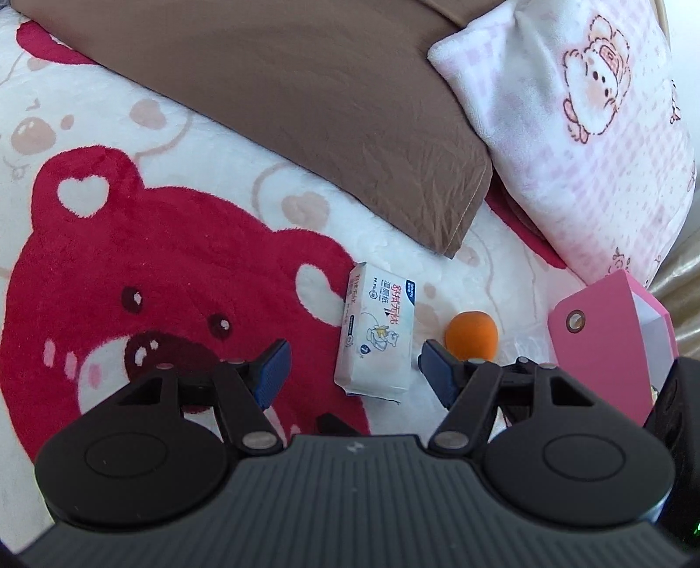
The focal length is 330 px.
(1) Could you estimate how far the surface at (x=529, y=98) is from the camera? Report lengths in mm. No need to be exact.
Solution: 208
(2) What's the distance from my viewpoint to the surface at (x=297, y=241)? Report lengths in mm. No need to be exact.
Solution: 210
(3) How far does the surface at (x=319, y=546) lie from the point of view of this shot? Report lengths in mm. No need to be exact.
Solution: 35
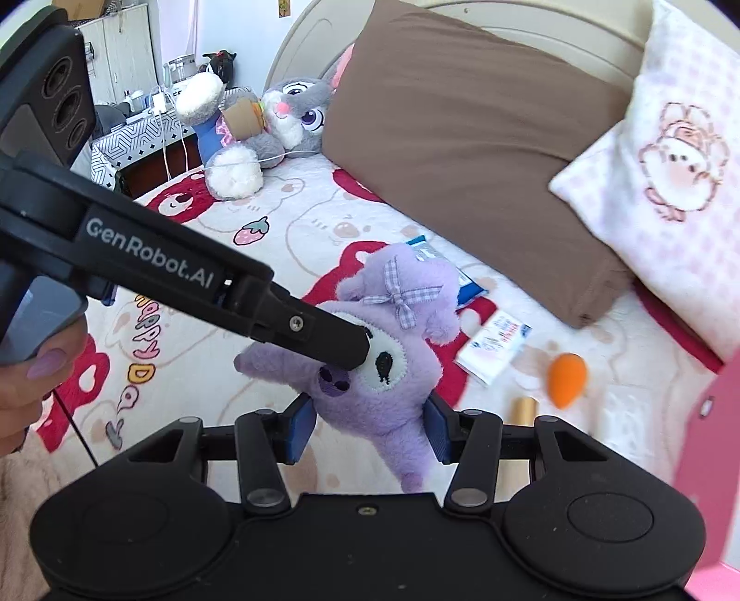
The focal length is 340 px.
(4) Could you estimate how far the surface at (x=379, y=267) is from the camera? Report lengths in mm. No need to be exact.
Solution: 149
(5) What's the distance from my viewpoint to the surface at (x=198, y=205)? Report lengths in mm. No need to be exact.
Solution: 634
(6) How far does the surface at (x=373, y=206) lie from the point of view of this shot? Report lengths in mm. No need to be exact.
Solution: 548
